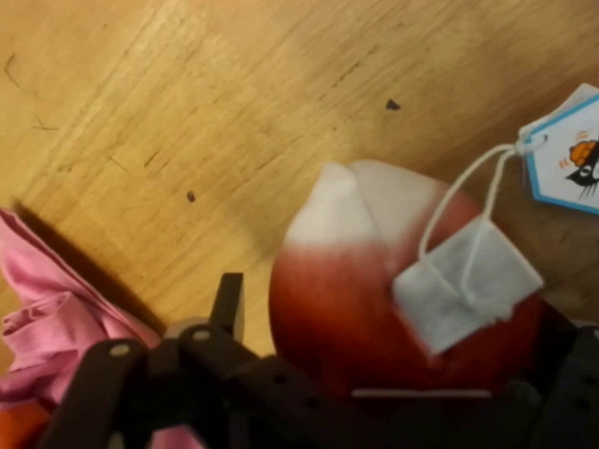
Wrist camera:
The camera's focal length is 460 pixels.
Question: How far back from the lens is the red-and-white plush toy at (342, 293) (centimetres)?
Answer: 12.0 cm

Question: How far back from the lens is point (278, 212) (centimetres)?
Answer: 19.0 cm

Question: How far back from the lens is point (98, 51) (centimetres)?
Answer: 19.0 cm

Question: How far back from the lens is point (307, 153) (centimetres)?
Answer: 17.7 cm

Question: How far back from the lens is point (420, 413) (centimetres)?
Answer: 9.1 cm

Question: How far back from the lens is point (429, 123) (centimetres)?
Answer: 16.0 cm

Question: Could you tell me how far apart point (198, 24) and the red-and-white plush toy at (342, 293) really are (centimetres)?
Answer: 11.9 cm

